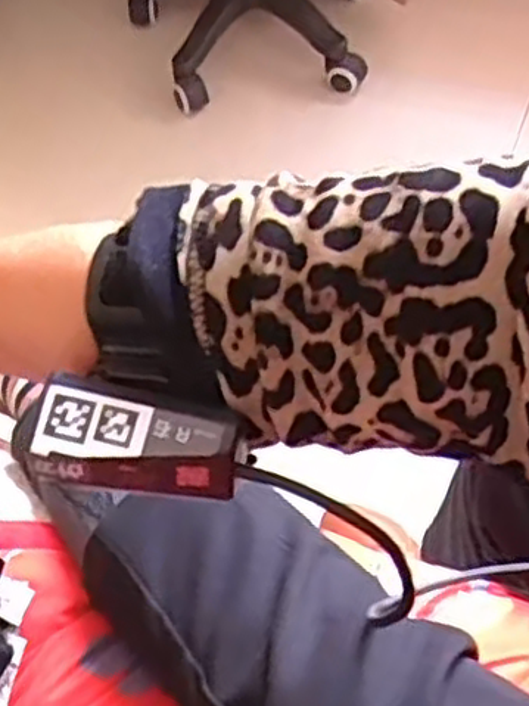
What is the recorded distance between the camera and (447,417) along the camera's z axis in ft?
0.943

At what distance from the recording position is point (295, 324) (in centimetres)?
28.8

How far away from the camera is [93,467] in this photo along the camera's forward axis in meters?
0.298

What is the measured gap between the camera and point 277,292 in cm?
28.5

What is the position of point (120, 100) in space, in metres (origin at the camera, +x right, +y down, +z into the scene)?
(-0.239, -0.412, 1.505)

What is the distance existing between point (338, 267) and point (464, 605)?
1.036ft

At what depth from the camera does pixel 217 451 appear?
0.292 metres

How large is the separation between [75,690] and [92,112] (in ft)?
3.934

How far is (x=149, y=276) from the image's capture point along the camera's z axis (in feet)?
0.959

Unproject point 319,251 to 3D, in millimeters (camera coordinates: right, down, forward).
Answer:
(16, -30, 281)

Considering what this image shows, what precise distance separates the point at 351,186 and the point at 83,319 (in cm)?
10.0

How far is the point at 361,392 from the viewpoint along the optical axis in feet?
0.955

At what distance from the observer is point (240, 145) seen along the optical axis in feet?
4.857

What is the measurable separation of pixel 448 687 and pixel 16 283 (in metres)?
0.241

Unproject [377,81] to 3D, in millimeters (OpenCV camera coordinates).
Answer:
(163, -397, 1389)

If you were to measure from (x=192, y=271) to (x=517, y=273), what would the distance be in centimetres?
9.8

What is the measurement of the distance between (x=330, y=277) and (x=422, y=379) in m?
0.041

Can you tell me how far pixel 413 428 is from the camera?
11.62 inches
